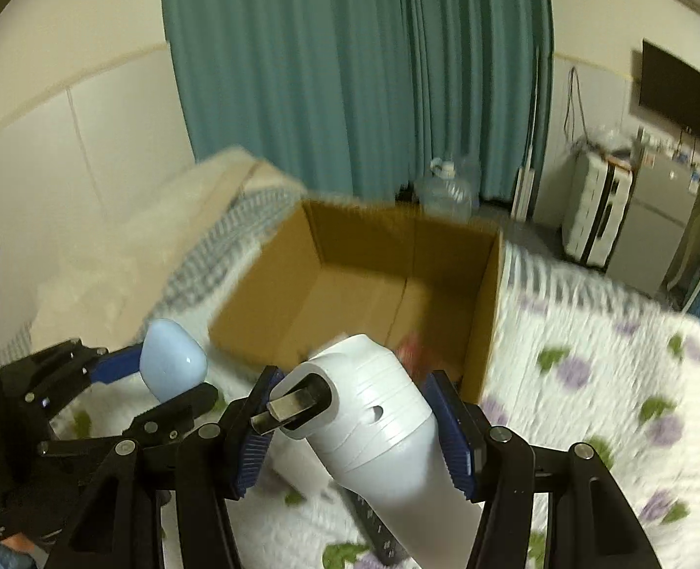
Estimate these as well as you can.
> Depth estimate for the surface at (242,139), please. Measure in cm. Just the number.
102.3
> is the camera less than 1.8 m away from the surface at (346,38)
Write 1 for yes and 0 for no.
1
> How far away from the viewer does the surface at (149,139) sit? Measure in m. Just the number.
0.658
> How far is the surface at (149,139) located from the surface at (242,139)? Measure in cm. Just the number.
42.4
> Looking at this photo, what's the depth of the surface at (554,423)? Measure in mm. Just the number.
229
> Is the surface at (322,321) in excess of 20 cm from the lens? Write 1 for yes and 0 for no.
1
